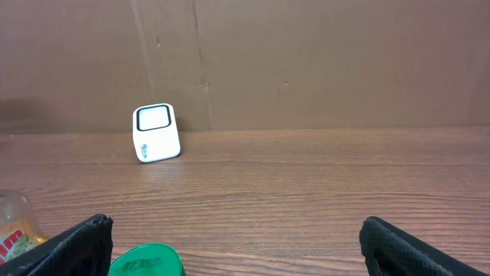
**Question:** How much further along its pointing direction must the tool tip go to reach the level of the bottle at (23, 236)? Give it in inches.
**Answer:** 3.8

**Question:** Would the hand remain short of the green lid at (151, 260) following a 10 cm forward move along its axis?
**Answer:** No

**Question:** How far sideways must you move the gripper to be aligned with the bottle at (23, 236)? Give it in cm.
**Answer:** left: 20.4

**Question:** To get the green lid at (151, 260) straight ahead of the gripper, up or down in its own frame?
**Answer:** down

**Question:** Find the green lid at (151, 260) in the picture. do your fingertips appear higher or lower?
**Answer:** Higher

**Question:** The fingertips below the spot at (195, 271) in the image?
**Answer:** No

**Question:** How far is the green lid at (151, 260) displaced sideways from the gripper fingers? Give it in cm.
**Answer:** left: 7.7

